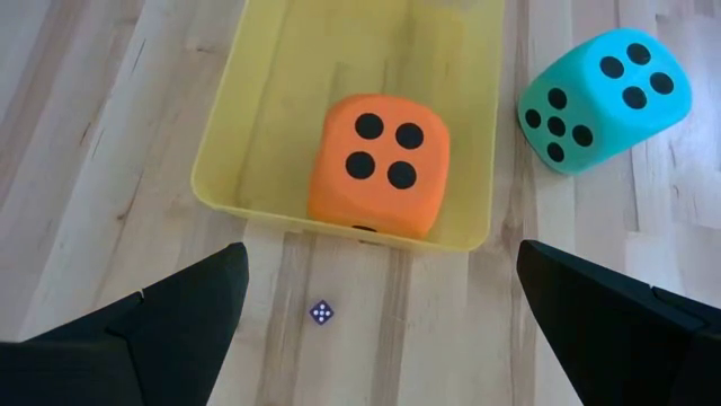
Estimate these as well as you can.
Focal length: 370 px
Q: Pixel (206, 185) is how far from the camera?
A: 239 millimetres, roughly.
Q: Identify the one closer to the camera: pixel (421, 138) or pixel (266, 201).
A: Pixel (421, 138) is closer to the camera.
Q: Need depth of pixel (284, 112) from the camera.
A: That's 309 millimetres.
Q: Checking: how far is pixel (46, 118) from my camera right now?
A: About 292 millimetres.
Q: Estimate how far from the lens pixel (571, 94) is.
A: Roughly 258 millimetres.
Q: How far into the scene is pixel (251, 153), counting from the camera?
A: About 298 millimetres.
